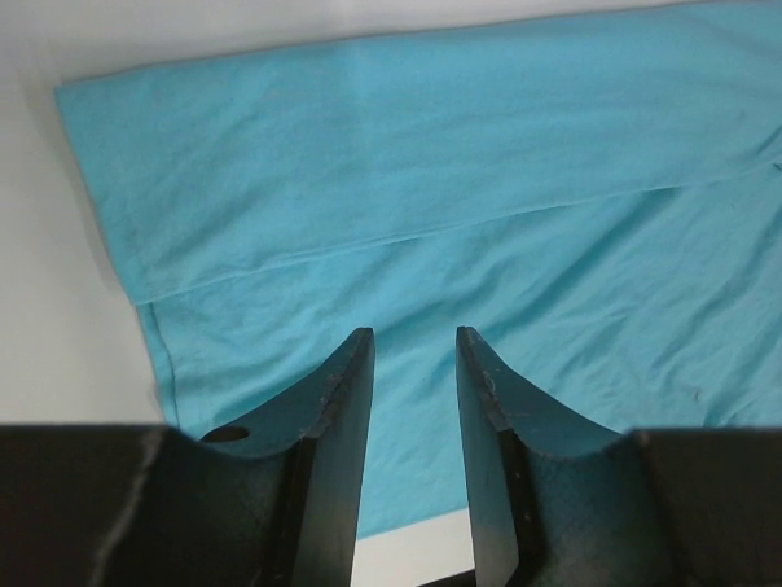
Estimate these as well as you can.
hmm, the fabric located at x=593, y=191... left of my hand or right? -> Right.
what's the forward distance to the fabric from the fingertips along the approach axis -> 5.7 inches.
